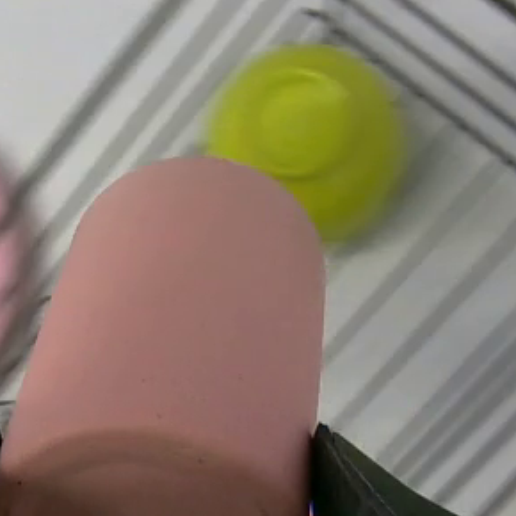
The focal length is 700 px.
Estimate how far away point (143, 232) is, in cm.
14.8
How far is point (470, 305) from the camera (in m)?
0.39
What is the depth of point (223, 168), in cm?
16.3
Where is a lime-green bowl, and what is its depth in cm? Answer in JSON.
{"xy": [308, 125], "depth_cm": 33.7}
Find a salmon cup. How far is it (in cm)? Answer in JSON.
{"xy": [166, 419], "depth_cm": 11.3}
